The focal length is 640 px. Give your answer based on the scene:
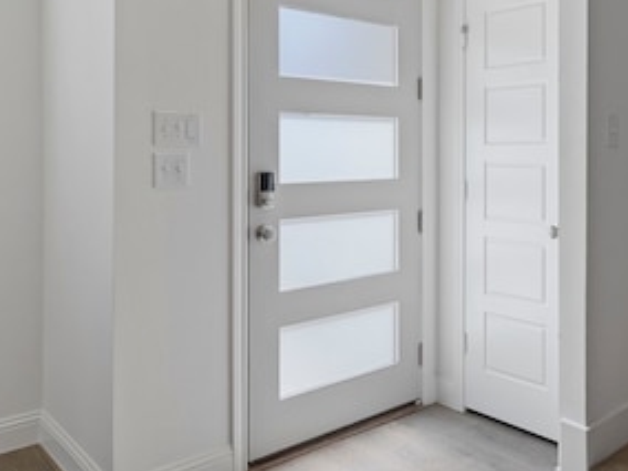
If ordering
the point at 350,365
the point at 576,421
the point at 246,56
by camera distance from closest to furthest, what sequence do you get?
1. the point at 576,421
2. the point at 246,56
3. the point at 350,365

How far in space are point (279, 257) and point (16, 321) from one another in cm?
115

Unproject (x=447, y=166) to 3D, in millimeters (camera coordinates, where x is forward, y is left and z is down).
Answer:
(3026, -655, -333)

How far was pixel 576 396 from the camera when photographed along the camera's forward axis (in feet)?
6.86

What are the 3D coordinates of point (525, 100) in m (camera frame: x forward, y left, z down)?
(2.61, -0.91, -0.58)

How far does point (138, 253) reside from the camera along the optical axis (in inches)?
93.2

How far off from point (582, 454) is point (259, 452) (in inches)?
49.2

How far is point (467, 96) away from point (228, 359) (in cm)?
152

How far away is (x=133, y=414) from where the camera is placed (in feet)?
7.92

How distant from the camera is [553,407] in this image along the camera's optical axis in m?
2.62

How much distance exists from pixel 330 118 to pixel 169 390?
120cm

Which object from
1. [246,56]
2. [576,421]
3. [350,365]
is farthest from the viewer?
[350,365]

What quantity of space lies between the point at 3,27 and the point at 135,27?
91cm

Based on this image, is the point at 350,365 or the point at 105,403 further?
the point at 350,365

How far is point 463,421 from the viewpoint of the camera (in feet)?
9.68

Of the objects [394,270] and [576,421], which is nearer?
[576,421]

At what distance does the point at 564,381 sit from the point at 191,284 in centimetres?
137

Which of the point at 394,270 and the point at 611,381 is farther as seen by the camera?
the point at 394,270

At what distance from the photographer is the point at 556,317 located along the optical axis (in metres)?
2.61

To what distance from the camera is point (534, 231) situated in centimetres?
265

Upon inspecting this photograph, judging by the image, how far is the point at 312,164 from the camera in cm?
273

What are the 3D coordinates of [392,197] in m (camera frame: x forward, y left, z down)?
(2.96, -0.38, -0.18)

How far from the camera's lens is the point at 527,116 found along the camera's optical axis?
2.61 meters
